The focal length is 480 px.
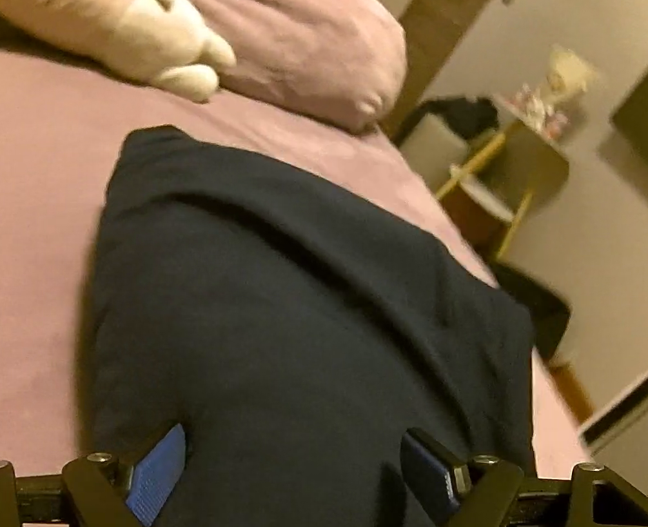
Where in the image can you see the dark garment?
(291, 294)

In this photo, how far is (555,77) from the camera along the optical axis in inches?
74.01

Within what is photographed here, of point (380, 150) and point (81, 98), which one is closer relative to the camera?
point (81, 98)

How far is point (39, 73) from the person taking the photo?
1.595 feet

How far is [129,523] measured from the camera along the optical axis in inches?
2.64

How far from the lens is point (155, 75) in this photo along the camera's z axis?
58.3cm

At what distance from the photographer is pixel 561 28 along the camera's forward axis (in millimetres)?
2226

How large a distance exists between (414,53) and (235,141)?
3.19m

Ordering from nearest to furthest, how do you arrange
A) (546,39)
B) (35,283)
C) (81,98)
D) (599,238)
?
(35,283) → (81,98) → (599,238) → (546,39)

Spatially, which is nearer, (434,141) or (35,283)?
(35,283)

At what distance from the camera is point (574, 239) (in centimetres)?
194.0

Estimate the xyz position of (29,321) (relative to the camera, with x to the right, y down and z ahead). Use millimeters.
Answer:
(-174, 30, 246)

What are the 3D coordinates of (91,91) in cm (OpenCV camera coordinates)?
(-27.3, -21.5, 50.7)

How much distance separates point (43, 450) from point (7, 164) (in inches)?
10.44

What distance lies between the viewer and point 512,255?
2202 millimetres

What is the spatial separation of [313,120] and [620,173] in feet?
5.40

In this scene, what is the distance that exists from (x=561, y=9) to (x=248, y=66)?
7.900ft

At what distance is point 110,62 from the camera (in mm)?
561
